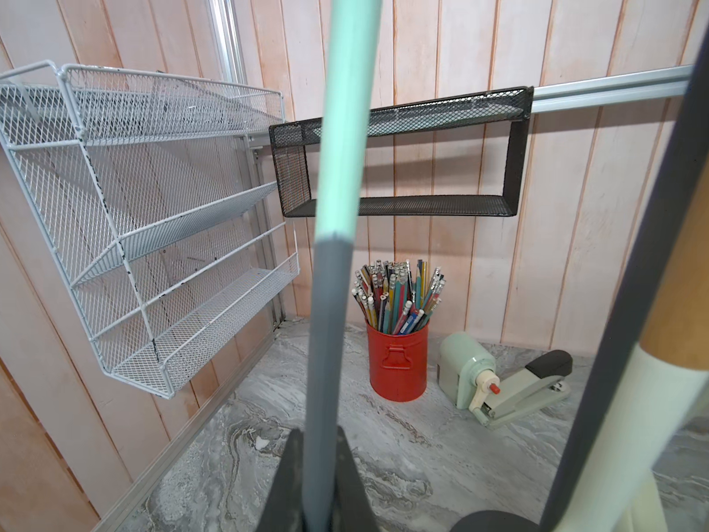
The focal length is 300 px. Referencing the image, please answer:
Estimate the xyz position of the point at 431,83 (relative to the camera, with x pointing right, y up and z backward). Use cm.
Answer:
(11.4, 26.0, -47.6)

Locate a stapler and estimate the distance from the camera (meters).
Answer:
(533, 387), 0.424 meters

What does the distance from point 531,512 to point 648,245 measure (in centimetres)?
33.4

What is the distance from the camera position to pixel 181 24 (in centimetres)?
49.5

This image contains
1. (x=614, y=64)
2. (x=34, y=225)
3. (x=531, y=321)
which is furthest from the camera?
(x=531, y=321)

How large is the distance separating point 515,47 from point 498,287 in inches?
13.31

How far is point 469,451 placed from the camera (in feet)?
1.261

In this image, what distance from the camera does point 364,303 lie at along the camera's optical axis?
0.396 m

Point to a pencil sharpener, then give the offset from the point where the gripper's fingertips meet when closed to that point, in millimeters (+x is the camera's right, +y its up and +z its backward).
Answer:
[467, 368], offset (155, -74, -314)

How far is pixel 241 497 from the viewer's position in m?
0.336

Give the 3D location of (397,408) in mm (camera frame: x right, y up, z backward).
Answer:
(60, -195, -442)

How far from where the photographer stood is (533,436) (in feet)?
1.317

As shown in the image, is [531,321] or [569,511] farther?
[531,321]

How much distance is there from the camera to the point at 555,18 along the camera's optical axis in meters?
0.424

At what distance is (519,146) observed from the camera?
36.1 cm

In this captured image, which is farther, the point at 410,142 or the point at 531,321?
the point at 531,321

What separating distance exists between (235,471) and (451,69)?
1.983 ft

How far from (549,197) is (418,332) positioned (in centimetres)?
28.9

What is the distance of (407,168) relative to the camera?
53.1 centimetres
